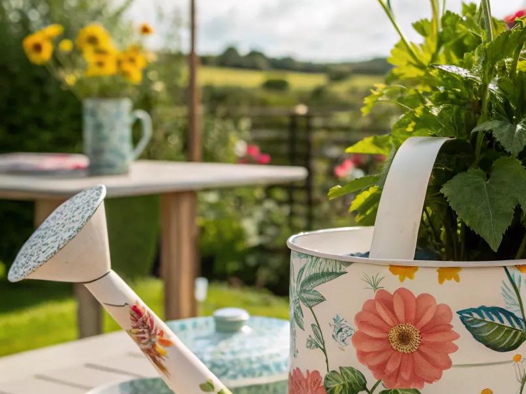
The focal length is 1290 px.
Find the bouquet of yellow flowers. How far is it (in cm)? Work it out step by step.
Location: (89, 59)
Edges: (23, 48), (144, 68)
Size in pixels = sqrt((144 - 23)^2 + (68 - 48)^2) = 123 px
True size ≈ 25.8 cm
Distance from the camera = focal length * true size / size in pixels = 1290 * 25.8 / 123 = 270.6 cm
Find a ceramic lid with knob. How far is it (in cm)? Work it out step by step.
Location: (239, 346)
Edges: (168, 325), (288, 359)
Size in pixels = sqrt((288 - 168)^2 + (359 - 325)^2) = 125 px
True size ≈ 10.9 cm
Distance from the camera = focal length * true size / size in pixels = 1290 * 10.9 / 125 = 112.5 cm
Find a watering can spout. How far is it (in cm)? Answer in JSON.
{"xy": [168, 353], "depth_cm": 89.6}
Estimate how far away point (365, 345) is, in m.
0.83
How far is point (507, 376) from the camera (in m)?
0.82
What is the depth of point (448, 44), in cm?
92.7
